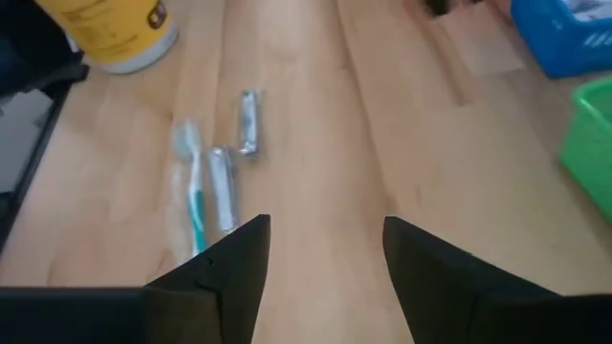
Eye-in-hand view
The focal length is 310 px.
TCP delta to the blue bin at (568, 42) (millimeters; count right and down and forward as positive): 169, -66, 130
